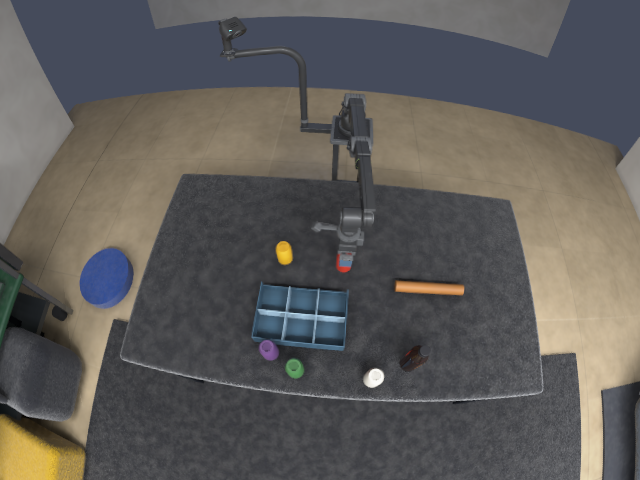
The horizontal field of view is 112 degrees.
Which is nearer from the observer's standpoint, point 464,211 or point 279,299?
point 279,299

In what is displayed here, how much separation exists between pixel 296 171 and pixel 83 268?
70.70 inches

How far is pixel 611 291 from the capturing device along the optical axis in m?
1.920

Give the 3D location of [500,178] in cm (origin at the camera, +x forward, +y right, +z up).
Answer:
(249.3, 155.2, 52.9)

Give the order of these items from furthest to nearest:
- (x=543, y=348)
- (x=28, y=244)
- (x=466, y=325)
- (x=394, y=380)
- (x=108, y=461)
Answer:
(x=28, y=244) > (x=543, y=348) > (x=108, y=461) > (x=466, y=325) > (x=394, y=380)

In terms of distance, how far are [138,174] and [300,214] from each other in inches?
77.76

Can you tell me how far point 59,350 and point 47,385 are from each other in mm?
239

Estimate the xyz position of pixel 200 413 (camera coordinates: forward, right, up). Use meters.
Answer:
(1.563, -0.664, -0.964)

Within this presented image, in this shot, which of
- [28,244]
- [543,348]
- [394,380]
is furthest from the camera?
[28,244]

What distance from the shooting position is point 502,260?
1.214 metres

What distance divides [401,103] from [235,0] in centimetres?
334.5

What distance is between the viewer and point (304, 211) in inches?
52.58

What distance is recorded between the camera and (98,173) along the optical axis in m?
2.553

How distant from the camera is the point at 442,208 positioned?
1.347 m

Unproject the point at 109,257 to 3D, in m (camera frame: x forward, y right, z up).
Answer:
(2.008, -1.504, -0.125)

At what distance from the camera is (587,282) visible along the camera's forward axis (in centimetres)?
197.3

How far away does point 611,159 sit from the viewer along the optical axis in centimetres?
275.8

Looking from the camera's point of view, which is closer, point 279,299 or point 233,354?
point 233,354

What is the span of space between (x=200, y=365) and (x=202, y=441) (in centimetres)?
85.7

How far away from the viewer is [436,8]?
12.663 feet

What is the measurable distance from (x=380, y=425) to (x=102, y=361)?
173.4 cm

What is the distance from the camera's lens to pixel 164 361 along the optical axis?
1009 mm
